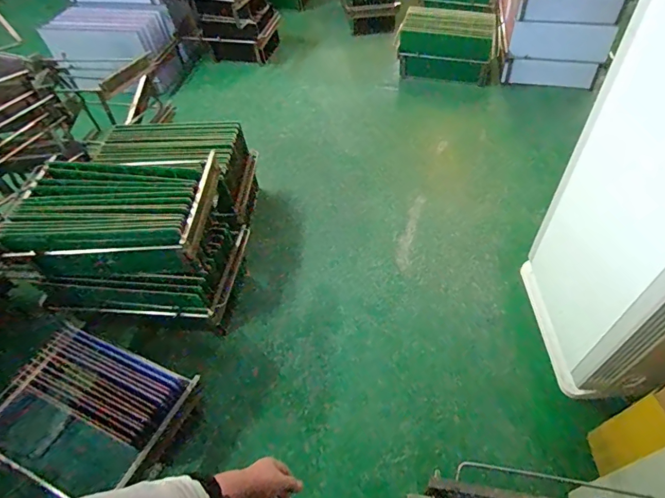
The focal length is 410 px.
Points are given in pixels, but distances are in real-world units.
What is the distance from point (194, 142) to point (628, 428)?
2.01 metres

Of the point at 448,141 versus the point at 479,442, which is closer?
the point at 479,442

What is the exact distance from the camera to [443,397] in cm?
159.3

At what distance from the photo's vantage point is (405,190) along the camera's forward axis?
2.34 m

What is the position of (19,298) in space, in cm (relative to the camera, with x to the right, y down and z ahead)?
(-111.1, 16.7, 167.0)

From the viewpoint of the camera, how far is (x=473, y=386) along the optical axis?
1645mm

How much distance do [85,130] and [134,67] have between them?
47.5 cm

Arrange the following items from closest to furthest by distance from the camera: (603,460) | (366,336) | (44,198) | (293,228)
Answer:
(603,460)
(44,198)
(366,336)
(293,228)

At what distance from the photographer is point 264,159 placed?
259.2 cm

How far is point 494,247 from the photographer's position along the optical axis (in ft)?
6.64

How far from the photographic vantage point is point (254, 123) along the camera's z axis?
279.3 centimetres

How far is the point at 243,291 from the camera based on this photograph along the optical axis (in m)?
1.91

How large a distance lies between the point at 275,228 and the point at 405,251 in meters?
0.69

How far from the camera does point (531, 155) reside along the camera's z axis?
2.51 metres

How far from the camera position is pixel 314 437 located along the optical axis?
1572 millimetres

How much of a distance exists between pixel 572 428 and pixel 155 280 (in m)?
1.70

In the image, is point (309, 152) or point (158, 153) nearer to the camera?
point (158, 153)

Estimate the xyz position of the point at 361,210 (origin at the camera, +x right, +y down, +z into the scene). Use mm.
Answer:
(170, -220, 2273)

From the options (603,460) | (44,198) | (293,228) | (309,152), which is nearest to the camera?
(603,460)

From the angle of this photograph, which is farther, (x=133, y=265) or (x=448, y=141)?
(x=448, y=141)

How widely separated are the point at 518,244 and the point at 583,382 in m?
0.75

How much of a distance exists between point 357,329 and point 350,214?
712 millimetres

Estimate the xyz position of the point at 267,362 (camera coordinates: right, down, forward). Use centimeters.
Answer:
(-24.6, 44.7, 173.8)
